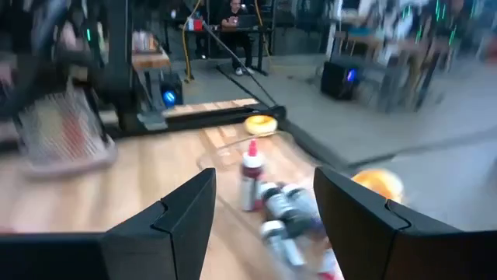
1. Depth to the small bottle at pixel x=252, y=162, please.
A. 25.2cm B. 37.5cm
B
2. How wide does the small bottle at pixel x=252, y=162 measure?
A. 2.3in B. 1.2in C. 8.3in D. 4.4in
B
